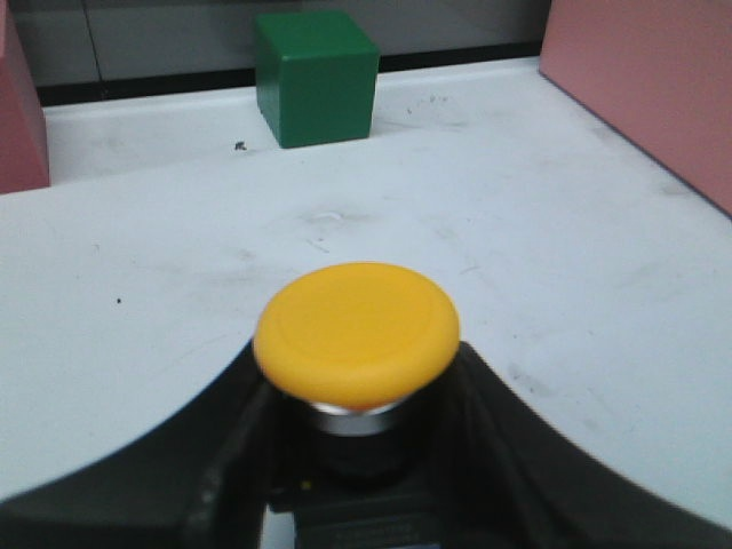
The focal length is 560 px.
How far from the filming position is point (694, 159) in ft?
0.919

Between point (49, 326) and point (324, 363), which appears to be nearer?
point (324, 363)

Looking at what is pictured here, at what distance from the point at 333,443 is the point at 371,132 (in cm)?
22.3

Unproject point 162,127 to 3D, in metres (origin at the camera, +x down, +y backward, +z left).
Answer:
(-0.061, -0.282, 0.102)

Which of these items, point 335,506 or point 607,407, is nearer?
point 335,506

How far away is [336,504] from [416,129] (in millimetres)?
232

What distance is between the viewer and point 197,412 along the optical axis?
0.085 metres

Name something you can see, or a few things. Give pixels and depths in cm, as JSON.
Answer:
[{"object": "button", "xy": [358, 334], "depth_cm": 10.1}]

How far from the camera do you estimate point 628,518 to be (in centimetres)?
6.3

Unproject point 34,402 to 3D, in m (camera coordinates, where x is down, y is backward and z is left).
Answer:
(0.045, -0.167, 0.098)

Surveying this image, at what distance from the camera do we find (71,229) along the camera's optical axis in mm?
222

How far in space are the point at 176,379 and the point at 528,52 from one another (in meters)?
0.331

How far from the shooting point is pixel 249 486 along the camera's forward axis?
8.6 cm

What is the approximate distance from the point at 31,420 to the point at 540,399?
15.6cm

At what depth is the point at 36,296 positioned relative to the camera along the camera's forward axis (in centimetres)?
19.5

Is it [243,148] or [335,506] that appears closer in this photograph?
[335,506]

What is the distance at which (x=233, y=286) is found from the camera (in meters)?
0.209

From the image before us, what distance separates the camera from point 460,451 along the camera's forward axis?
0.097m
